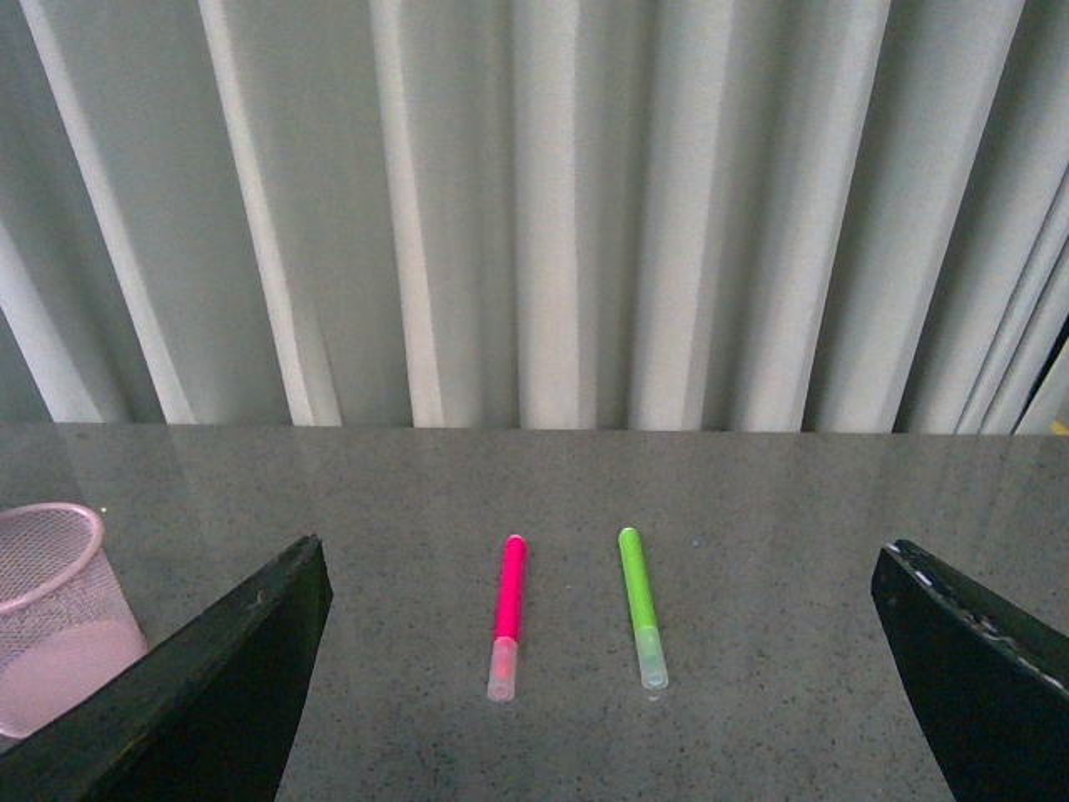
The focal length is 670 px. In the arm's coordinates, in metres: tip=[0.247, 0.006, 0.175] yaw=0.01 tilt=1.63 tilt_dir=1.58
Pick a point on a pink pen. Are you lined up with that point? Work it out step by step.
Pink pen: pixel (506, 630)
Where the gripper would land, going straight down: below the image
Error right in the image ≈ -0.033 m
Error up in the image ≈ 0.230 m
Image right, in the arm's axes = (cos(yaw), sin(yaw)) = (cos(0.01), sin(0.01)) = (1.000, 0.010)
Image up, in the arm's axes = (-sin(yaw), cos(yaw)) = (-0.010, 1.000)
Move = error right * image right + error up * image up = -0.033 * (1.000, 0.010) + 0.230 * (-0.010, 1.000) = (-0.035, 0.230) m
New position = tip + move = (0.247, 0.006) + (-0.035, 0.230) = (0.212, 0.236) m
Length of the move = sqrt((-0.035)^2 + 0.230^2) = 0.233 m
Lined up (within 0.02 m)? 0.233 >= 0.02, so no
